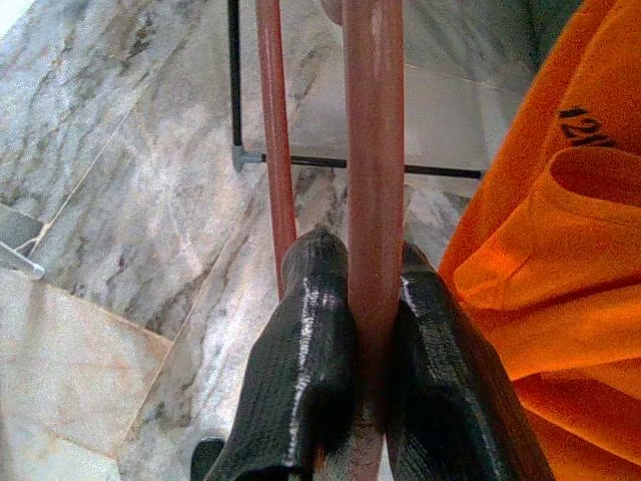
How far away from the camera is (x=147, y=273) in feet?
2.416

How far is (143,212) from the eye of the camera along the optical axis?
0.764 metres

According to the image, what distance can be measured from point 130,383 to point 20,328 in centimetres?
20.9

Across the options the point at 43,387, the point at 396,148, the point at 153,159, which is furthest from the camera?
the point at 153,159

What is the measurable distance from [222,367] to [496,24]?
102.4 cm

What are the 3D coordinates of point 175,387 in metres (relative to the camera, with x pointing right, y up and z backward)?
(-0.250, -0.253, -0.694)

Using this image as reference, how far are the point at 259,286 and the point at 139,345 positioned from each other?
230 mm

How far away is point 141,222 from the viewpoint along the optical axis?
759 millimetres

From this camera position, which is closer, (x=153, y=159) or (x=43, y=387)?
(x=43, y=387)

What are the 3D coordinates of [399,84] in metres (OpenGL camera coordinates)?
(0.012, 0.024, -0.062)

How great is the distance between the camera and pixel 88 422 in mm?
663

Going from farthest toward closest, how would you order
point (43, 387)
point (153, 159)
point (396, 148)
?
point (153, 159) → point (43, 387) → point (396, 148)

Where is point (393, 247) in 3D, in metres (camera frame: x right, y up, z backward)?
(0.011, -0.001, -0.063)

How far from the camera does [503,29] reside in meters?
1.012

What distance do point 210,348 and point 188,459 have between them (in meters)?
0.179

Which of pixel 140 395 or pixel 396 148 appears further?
pixel 140 395

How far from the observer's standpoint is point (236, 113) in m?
0.701

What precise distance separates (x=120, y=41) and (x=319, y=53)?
42.6cm

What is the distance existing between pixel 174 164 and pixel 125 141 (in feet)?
0.355

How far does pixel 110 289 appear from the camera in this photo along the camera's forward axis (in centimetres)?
72.1

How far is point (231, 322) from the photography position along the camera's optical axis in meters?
0.735

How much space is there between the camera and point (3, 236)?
720mm

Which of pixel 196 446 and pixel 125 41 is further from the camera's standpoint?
pixel 125 41
